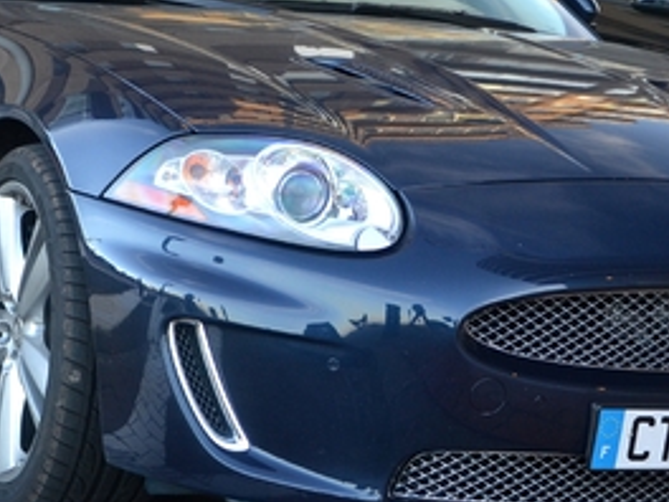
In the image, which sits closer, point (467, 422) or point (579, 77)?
point (467, 422)

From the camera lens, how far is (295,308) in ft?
12.7

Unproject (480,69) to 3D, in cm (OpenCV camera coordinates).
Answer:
(31, -39, 474)

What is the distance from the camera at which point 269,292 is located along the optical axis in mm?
3901

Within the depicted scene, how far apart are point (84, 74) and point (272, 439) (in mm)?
926

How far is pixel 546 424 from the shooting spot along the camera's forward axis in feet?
12.9

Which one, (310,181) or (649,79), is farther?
(649,79)

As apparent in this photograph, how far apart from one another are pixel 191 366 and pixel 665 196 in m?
0.95

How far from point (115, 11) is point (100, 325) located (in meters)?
1.16

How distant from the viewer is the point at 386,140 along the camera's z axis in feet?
13.6

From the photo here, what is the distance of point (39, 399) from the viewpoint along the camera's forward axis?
171 inches

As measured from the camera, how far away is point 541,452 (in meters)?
3.95

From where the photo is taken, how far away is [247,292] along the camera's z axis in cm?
391

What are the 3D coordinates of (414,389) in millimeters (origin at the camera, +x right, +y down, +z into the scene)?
(140, 241, 3874)

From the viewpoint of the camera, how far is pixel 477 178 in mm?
4089

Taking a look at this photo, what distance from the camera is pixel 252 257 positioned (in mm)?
3934

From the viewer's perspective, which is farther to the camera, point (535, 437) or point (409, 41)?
point (409, 41)

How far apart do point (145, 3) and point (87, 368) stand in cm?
129

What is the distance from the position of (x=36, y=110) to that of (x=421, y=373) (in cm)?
105

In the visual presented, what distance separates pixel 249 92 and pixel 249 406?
67cm

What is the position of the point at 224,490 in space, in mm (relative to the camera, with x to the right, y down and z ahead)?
(-197, 428, 3971)
